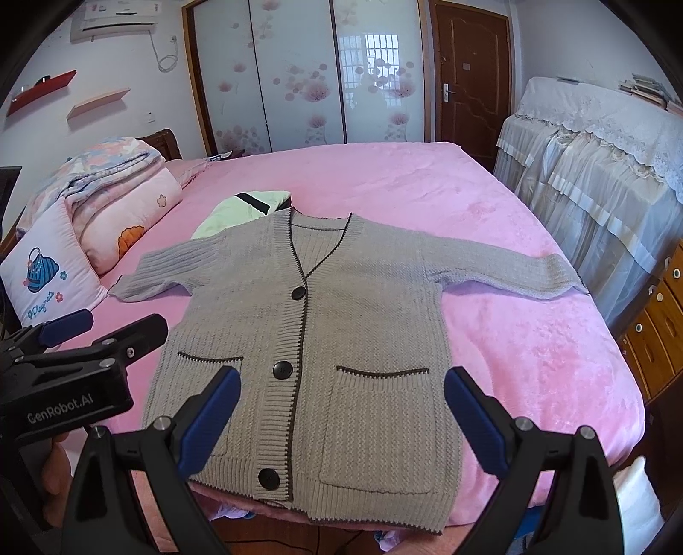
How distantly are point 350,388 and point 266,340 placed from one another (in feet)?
0.530

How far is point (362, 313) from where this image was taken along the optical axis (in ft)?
1.393

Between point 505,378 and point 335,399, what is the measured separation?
9.75 inches

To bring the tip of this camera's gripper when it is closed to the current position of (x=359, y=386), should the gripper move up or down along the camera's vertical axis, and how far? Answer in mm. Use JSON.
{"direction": "down", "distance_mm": 86}

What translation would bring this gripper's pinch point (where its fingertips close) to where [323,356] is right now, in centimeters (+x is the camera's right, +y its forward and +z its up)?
(-2.9, 24.0, -5.4)

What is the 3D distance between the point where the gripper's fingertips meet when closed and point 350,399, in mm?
213

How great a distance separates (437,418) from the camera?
28.5cm

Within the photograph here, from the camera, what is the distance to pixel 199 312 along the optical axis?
0.464 metres

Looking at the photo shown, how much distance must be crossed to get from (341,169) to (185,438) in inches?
44.95

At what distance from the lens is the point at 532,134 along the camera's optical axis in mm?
1035

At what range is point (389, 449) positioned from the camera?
0.266m

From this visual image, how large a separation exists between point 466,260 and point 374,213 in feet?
1.004

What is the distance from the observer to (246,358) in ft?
1.260

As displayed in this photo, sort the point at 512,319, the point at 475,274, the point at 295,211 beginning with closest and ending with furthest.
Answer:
1. the point at 512,319
2. the point at 475,274
3. the point at 295,211

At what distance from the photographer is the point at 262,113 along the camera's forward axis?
1.844 meters

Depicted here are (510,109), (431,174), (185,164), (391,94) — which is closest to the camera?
(431,174)

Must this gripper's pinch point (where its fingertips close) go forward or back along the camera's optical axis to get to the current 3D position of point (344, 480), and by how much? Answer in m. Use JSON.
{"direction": "forward", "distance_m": 0.117}

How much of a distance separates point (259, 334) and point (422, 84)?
7.331ft

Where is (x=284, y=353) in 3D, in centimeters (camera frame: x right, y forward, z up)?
(-8.8, 37.8, -8.9)

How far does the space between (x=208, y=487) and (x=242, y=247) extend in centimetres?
50.2

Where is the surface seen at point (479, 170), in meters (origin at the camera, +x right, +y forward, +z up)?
(0.591, 0.926, 0.533)

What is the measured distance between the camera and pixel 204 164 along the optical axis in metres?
1.450

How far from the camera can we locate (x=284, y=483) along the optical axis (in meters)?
0.248

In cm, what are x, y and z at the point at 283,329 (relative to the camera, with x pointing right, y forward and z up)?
(-9.5, 41.4, -5.9)

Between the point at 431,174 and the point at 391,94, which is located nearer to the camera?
the point at 431,174

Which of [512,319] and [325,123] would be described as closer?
[512,319]

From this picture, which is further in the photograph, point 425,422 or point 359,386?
point 359,386
